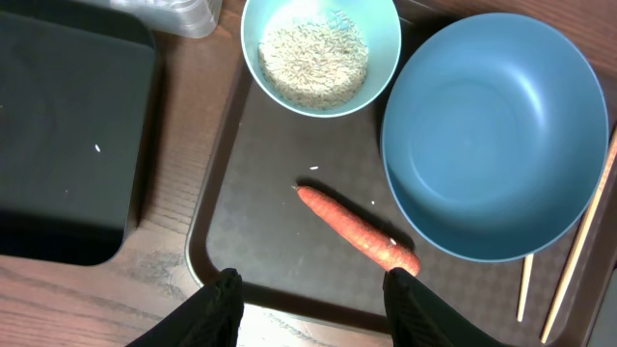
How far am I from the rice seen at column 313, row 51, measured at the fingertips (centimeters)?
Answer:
21.4 cm
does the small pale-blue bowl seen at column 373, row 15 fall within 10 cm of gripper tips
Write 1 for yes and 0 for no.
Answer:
0
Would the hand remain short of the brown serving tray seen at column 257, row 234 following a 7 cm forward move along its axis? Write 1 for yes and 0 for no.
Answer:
1
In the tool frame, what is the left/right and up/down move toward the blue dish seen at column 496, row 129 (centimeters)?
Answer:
17.8 cm right, 2.1 cm down
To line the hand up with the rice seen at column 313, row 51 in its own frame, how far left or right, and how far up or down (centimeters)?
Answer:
0.2 cm right, 4.9 cm up
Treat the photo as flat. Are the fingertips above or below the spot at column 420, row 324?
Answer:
Above
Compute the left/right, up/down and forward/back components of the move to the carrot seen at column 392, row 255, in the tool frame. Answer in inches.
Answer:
2.8 in right, 4.3 in down, 5.5 in forward
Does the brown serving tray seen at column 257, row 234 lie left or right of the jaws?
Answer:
Left
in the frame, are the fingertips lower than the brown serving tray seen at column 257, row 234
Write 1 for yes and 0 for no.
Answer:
1
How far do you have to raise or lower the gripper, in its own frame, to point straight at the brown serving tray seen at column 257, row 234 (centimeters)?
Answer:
10.0 cm down
